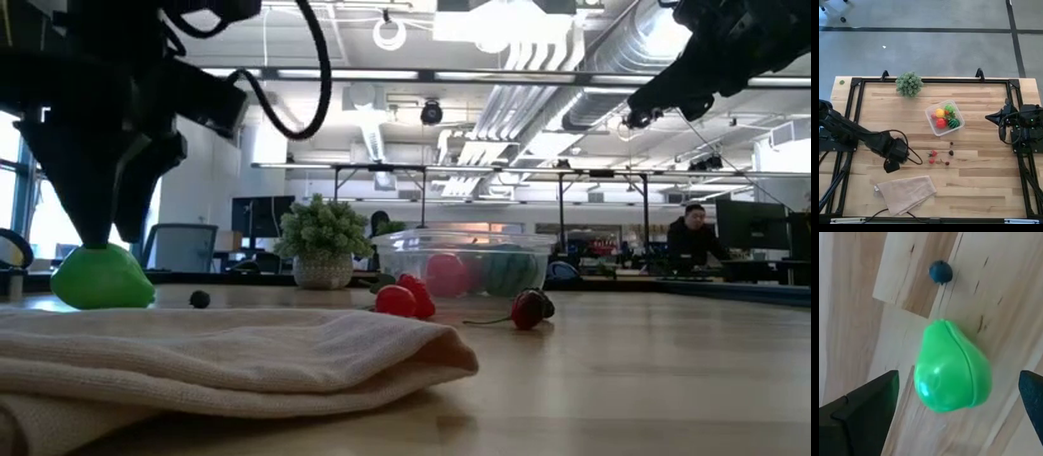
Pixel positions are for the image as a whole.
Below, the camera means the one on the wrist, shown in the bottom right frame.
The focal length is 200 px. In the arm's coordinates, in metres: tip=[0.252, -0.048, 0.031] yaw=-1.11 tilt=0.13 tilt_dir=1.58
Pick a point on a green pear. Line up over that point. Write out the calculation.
Green pear: pixel (951, 369)
Going straight down, the gripper lands at: (964, 377)
Offset right in the picture ~ -0.007 m
Offset up in the picture ~ 0.004 m
Picture right, in the arm's axes = (cos(yaw), sin(yaw)) = (cos(-1.11), sin(-1.11)) = (0.445, -0.896)
Picture up, in the arm's axes = (-sin(yaw), cos(yaw)) = (0.896, 0.445)
Move = offset right * picture right + offset up * picture up = -0.007 * (0.445, -0.896) + 0.004 * (0.896, 0.445) = (0.000, 0.008) m
Target = tip + move = (0.252, -0.048) + (0.000, 0.008) = (0.252, -0.040) m
Distance to move = sqrt(0.000**2 + 0.008**2) = 0.008 m
Lined up before moving (within 0.02 m)? 0.008 < 0.02, so yes
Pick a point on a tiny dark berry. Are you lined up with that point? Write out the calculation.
Tiny dark berry: pixel (940, 272)
Going straight down, the gripper lands at: (964, 377)
Offset right in the picture ~ -0.017 m
Offset up in the picture ~ 0.058 m
Picture right, in the arm's axes = (cos(yaw), sin(yaw)) = (cos(-1.11), sin(-1.11)) = (0.445, -0.896)
Picture up, in the arm's axes = (-sin(yaw), cos(yaw)) = (0.896, 0.445)
Move = offset right * picture right + offset up * picture up = -0.017 * (0.445, -0.896) + 0.058 * (0.896, 0.445) = (0.044, 0.041) m
Target = tip + move = (0.252, -0.048) + (0.044, 0.041) = (0.296, -0.007) m
Distance to move = sqrt(0.044**2 + 0.041**2) = 0.060 m
Lined up (within 0.02 m)? 0.060 >= 0.02, so no
